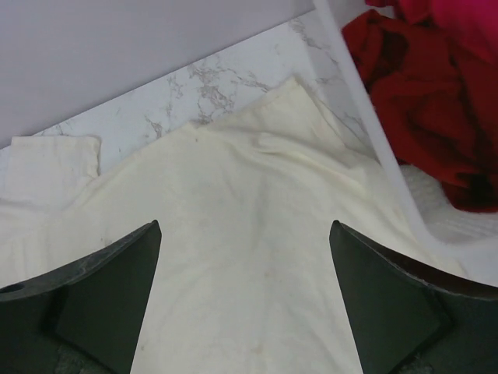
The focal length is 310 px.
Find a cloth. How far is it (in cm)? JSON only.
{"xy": [431, 91], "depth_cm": 30.6}
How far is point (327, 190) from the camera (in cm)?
39.9
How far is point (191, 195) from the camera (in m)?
0.44
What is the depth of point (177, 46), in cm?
43.8
